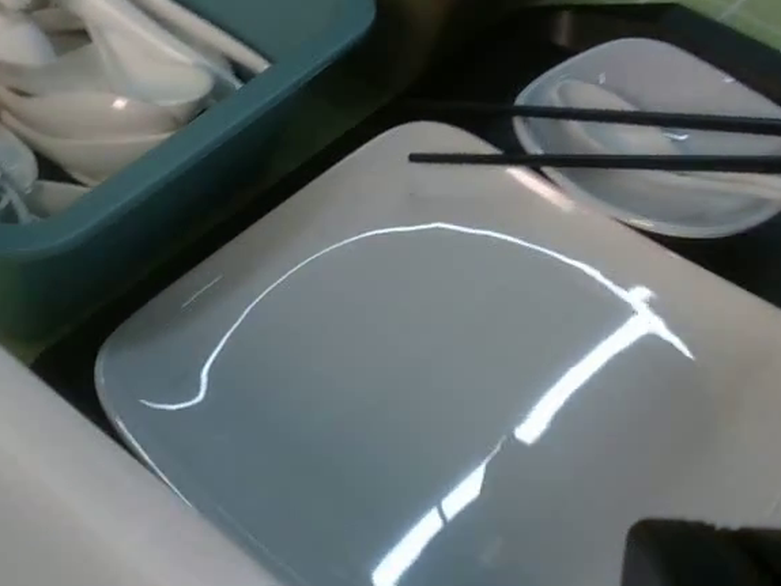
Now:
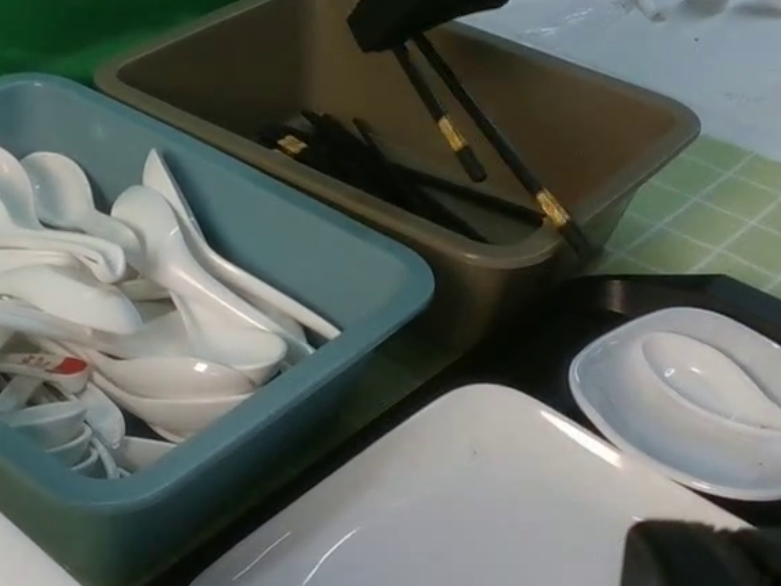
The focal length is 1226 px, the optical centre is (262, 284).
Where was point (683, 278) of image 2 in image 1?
[635, 7]
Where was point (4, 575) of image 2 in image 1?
out of view
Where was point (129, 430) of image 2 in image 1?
[42, 173]
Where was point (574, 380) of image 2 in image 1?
[518, 117]
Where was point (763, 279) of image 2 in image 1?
[716, 9]
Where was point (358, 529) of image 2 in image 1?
[289, 275]
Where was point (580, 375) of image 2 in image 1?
[524, 113]
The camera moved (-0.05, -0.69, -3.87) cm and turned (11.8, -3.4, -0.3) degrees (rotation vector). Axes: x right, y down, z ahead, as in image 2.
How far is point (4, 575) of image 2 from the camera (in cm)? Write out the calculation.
In image 1: out of view, so can't triangulate
Depth by eye ≈ 35.8 cm
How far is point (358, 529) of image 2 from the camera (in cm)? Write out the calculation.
In image 1: (289, 275)
Lens distortion: small
With the camera's turn undone = (289, 275) rotated by (-11.8, 3.4, 0.3) degrees = (363, 532)
Disparity in x = 363 - 358 = 5 px, too small to triangulate
Depth by eye ≈ 55.0 cm
